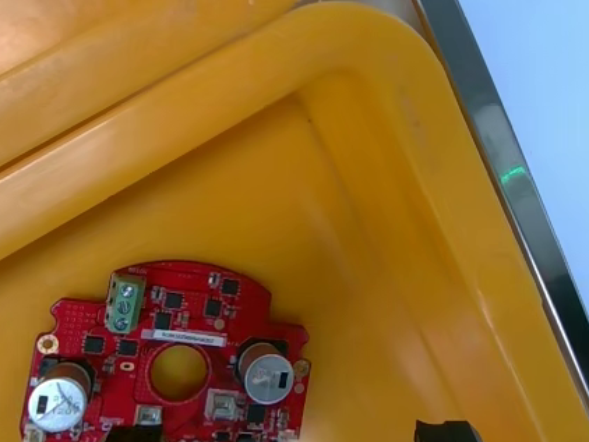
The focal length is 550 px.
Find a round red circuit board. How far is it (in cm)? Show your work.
Position in the image: (169, 384)
Edges: (30, 366), (300, 419)
Span in the image = √((300 - 30)² + (419 - 366)²) = 275 px
True span ≈ 9.1 cm
Depth = focal length × true span / span in the image = 550 × 9.1 / 275 = 18.2 cm
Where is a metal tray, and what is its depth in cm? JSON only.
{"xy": [455, 42], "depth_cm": 16.3}
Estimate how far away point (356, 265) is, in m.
0.198
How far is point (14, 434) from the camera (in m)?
0.181
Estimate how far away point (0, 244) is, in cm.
11.0
